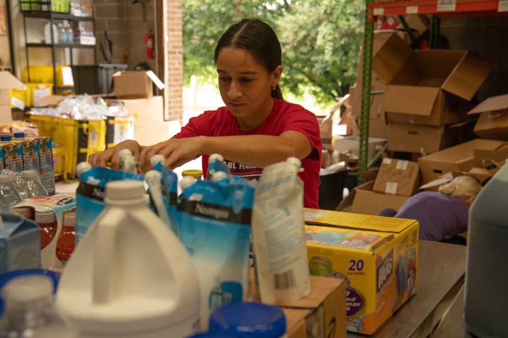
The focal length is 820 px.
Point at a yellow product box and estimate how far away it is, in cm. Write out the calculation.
Pixel: (365, 262)
Edge pixels: (318, 209), (399, 307)
Apparent span = √((399 − 318)² + (307 − 209)²) = 127 px
True span ≈ 27.0 cm
Depth = focal length × true span / apparent span = 820 × 27.0 / 127 = 174.3 cm
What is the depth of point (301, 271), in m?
1.503
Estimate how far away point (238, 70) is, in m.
2.365
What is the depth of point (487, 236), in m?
1.781
